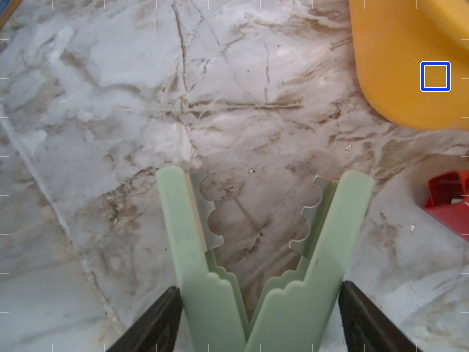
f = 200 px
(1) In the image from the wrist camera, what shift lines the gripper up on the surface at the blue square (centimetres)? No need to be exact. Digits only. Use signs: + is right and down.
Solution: (7, -9)
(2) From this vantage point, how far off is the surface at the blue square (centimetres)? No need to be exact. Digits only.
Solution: 8
